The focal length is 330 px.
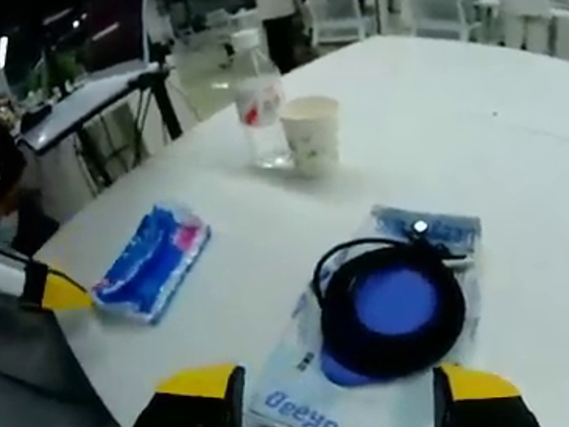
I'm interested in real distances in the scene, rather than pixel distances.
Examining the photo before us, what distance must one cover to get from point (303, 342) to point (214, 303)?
0.313 feet

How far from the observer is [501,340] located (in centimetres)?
18.6

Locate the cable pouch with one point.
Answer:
[384,323]

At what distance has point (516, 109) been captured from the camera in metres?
0.435

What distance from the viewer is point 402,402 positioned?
0.560ft

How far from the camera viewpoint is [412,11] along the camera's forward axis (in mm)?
2160

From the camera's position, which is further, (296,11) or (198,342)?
(296,11)

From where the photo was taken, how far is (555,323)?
0.177 m

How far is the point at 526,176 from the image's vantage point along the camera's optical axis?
1.012 ft

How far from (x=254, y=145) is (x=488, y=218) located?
289 mm

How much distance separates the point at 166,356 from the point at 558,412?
0.977 ft

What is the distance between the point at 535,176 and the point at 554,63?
65.1 centimetres

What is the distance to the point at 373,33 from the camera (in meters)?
2.885

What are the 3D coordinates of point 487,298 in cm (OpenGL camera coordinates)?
(15.4, -6.7, -21.5)

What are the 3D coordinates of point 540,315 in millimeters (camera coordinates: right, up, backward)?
(190, -79, -187)

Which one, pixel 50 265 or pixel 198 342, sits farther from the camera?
pixel 50 265

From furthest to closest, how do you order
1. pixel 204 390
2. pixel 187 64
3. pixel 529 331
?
pixel 187 64 > pixel 529 331 > pixel 204 390

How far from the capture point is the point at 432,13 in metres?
2.055
